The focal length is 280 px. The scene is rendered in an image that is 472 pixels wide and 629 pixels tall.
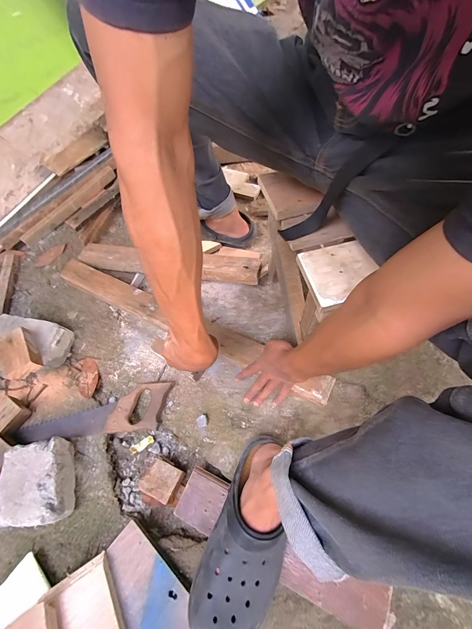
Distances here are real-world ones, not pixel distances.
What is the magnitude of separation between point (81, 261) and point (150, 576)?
71.1 centimetres

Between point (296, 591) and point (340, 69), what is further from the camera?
point (296, 591)

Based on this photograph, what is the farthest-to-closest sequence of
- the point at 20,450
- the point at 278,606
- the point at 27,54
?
the point at 27,54 > the point at 20,450 > the point at 278,606

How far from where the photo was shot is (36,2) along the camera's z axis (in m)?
1.019

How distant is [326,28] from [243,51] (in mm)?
218

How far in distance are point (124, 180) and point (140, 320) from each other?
1.649 feet

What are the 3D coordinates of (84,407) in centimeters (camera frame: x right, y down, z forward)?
(-33.3, 20.4, 60.9)

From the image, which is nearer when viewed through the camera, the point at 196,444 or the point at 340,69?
the point at 340,69

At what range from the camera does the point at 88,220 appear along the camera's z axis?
810 mm

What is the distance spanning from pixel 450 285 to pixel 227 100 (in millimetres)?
380

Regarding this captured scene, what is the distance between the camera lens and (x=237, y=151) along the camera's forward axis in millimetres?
465

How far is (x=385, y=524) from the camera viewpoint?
23.6 centimetres

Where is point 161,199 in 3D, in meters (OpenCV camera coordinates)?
(-0.063, -0.097, 0.235)

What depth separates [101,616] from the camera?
41.3cm

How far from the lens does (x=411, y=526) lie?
21.4 centimetres

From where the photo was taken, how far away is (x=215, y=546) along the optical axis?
40.6cm

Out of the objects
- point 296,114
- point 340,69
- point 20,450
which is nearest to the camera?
point 340,69

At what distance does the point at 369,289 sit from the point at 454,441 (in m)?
0.125

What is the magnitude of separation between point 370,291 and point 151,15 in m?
0.245

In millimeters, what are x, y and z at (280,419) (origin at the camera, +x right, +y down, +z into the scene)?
(91, 213, 562)

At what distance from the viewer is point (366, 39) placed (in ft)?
0.682

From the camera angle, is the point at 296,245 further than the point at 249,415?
No

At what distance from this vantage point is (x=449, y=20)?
181mm
